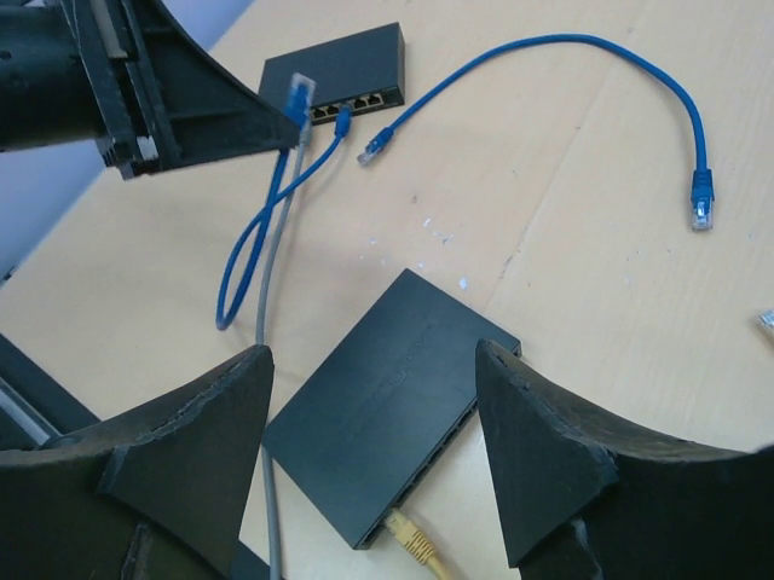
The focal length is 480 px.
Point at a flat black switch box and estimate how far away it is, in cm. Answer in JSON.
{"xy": [387, 447], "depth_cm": 29.0}
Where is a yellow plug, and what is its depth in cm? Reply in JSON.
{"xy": [411, 546], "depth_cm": 26.6}
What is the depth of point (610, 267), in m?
0.33
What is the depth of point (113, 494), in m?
0.07
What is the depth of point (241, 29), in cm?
64.1
